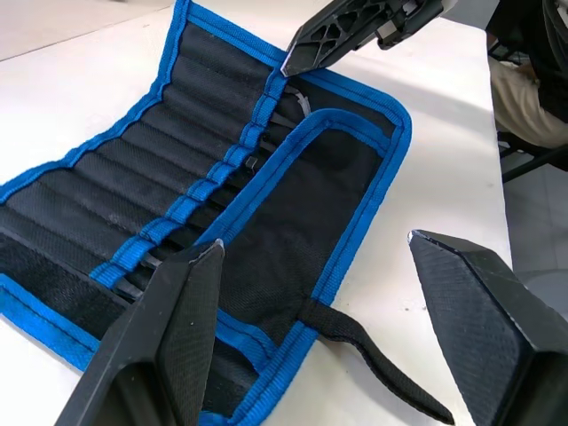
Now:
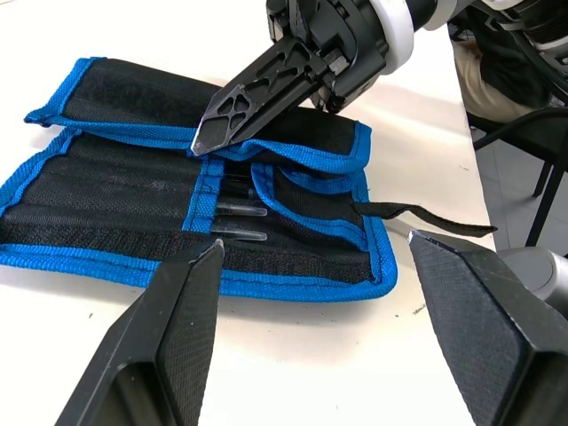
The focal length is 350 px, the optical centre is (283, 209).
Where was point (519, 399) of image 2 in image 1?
on the gripper
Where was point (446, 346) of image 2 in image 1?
on the gripper
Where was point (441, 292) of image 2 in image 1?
on the gripper
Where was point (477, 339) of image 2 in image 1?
on the gripper
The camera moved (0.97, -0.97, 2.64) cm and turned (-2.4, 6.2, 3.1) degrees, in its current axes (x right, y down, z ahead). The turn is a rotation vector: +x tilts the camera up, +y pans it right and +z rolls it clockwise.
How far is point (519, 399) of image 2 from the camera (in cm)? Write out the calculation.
Match in image 1: it moves with the camera, so can't triangulate
Depth by eye ≈ 5.9 cm
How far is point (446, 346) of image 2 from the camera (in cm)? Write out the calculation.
Match in image 1: it moves with the camera, so can't triangulate
Depth by eye ≈ 8.1 cm
